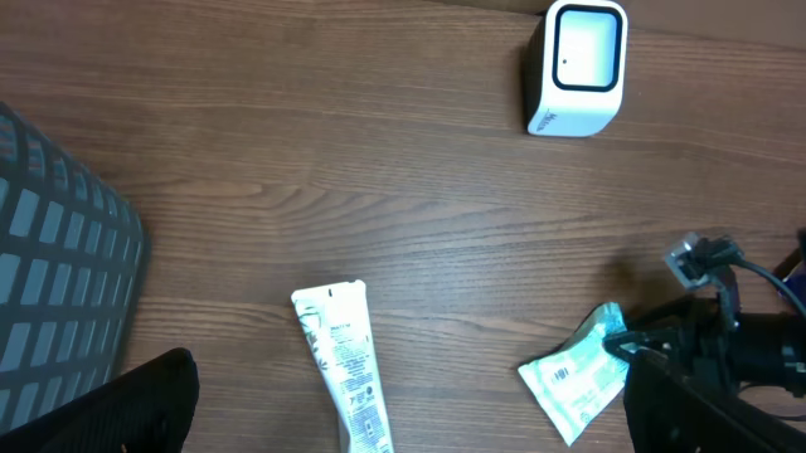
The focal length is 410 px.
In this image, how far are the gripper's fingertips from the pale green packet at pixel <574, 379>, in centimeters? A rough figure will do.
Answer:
Estimated at 37 centimeters.
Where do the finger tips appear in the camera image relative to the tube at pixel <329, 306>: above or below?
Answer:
In the camera image, the finger tips are below the tube at pixel <329, 306>.
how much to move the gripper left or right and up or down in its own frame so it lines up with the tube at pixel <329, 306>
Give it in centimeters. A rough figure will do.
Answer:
In the tool frame, pointing the fingers straight at the tube at pixel <329, 306> calls for a shift of 7 centimeters left and 16 centimeters down.
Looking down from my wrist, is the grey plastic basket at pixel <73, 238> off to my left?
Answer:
Yes
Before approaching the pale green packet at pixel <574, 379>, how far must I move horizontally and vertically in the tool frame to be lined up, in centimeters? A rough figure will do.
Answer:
The alignment correction needed for the pale green packet at pixel <574, 379> in the gripper frame is 17 centimeters right and 24 centimeters down.
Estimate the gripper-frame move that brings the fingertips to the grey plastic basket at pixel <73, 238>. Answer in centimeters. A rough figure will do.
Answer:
Shift 22 centimeters left, 5 centimeters down and 16 centimeters forward.
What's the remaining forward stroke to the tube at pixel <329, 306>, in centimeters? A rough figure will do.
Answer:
24 centimeters more.
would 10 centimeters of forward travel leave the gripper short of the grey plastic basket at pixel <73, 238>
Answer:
Yes
